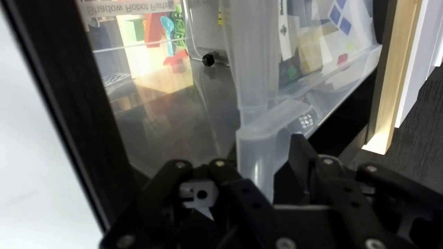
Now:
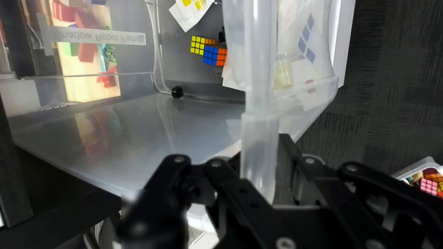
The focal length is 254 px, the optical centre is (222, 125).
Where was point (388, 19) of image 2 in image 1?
out of view
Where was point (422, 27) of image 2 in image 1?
out of view
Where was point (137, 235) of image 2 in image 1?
on the gripper
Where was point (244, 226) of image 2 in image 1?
on the gripper
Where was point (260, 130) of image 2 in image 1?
moved
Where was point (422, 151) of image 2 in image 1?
out of view
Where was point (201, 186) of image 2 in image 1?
on the gripper
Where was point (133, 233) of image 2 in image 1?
on the gripper
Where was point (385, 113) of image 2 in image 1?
out of view
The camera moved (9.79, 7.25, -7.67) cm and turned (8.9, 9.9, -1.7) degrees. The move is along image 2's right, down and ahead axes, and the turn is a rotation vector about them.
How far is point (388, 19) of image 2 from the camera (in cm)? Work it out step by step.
Match in image 1: out of view, so can't triangulate
Depth ≈ 105.5 cm
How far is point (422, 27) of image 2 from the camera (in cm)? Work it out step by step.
Match in image 1: out of view, so can't triangulate
Depth ≈ 100.1 cm
